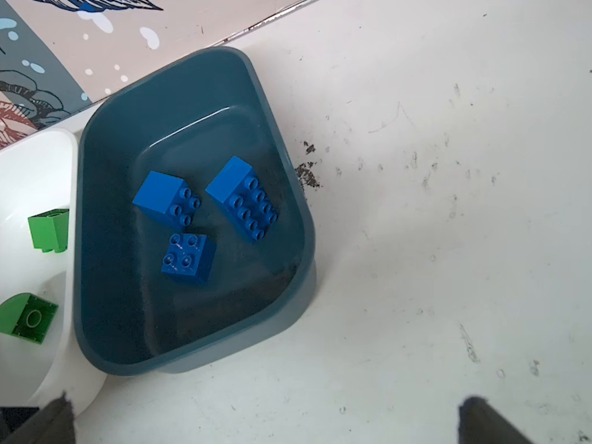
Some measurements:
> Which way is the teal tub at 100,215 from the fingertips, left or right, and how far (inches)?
5.2 to the left
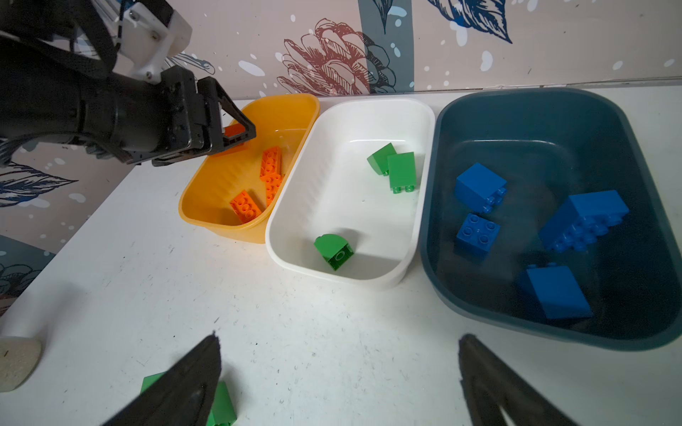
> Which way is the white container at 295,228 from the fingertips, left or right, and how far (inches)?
2.1 to the left
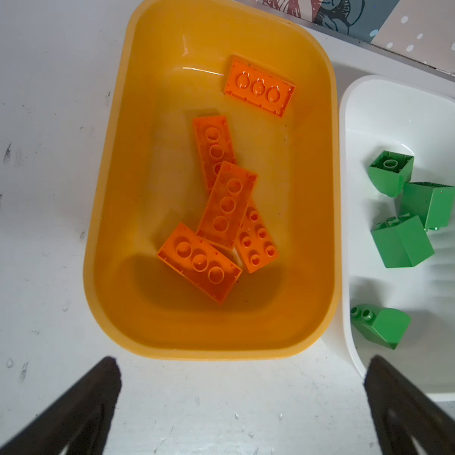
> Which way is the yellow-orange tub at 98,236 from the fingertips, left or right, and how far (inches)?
3.2 to the left
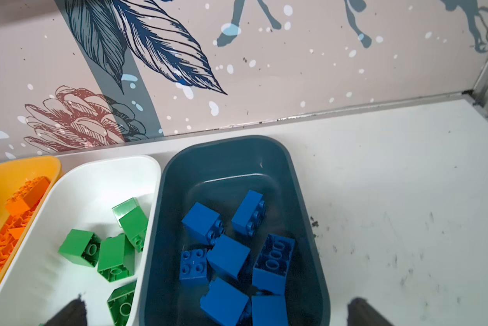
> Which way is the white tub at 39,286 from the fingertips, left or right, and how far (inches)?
8.4 to the left
